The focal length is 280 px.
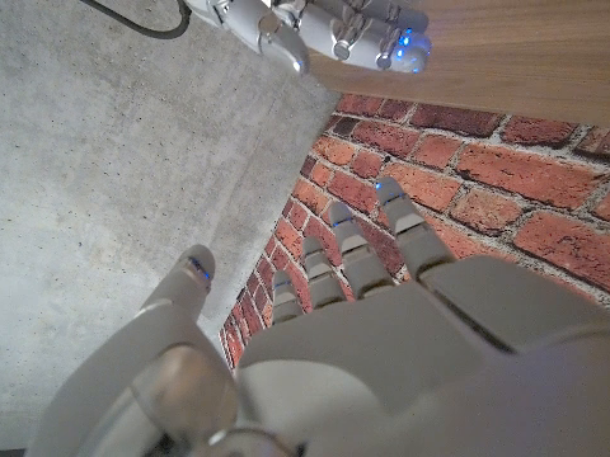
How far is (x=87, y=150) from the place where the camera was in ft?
2.153

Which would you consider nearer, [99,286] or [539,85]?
[539,85]

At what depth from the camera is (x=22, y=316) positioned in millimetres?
709

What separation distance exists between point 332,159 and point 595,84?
0.537 meters

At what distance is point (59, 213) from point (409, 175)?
2.806 ft

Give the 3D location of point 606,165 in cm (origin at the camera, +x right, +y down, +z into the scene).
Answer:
(37.6, -7.2, 40.2)

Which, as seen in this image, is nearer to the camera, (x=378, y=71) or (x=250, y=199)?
(x=378, y=71)

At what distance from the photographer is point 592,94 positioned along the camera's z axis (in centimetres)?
37.0

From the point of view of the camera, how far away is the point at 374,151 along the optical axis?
0.715 m

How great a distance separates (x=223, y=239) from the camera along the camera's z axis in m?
0.924

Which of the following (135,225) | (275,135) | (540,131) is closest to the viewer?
(540,131)

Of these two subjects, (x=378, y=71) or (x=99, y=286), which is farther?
(x=99, y=286)

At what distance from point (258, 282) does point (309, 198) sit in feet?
1.024

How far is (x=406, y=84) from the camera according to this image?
0.595m

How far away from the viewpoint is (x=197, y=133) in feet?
2.521

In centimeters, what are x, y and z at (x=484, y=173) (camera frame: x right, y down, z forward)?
(29.4, -8.4, 50.7)

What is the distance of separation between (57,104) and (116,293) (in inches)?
19.59

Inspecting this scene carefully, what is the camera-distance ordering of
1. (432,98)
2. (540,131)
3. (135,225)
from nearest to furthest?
(540,131) < (432,98) < (135,225)

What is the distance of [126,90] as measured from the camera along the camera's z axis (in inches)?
25.78

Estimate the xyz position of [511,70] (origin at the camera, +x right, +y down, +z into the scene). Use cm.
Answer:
(26.4, -18.8, 40.3)

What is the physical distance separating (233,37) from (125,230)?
0.568m

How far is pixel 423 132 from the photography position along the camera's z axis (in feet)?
2.056

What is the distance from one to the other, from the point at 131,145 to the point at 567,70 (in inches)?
32.39
